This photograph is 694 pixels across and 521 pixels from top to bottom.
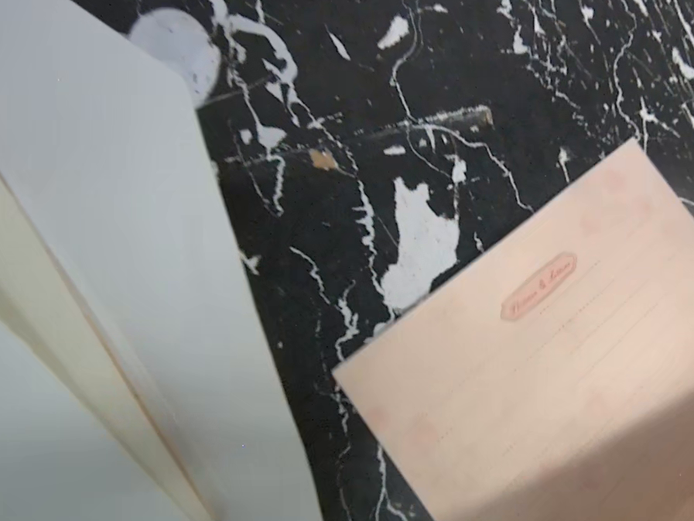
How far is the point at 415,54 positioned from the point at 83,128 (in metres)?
0.101

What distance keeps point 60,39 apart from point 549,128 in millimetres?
147

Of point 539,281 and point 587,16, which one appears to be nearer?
point 539,281

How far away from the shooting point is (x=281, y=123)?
178 millimetres

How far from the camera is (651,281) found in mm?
164

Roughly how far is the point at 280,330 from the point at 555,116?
11.9 cm

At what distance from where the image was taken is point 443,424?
0.501ft

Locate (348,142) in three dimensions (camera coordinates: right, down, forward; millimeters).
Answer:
(2, -36, 177)

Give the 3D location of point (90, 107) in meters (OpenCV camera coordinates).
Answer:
(-0.064, -0.038, 0.163)

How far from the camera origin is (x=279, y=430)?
14.0 centimetres

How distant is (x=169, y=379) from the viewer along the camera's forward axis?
15.3 centimetres

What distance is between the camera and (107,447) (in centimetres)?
15.0

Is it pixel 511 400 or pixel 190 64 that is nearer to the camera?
pixel 511 400

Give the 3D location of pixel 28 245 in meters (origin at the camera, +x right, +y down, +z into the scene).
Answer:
(-0.080, -0.003, 0.165)

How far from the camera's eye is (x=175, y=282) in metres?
0.150

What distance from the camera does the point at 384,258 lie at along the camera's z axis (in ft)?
0.551

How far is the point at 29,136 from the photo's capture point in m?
0.173

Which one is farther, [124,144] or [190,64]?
[190,64]

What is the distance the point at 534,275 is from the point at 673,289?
0.053 meters

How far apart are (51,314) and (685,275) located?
7.70 inches

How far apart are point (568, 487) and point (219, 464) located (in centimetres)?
9.6
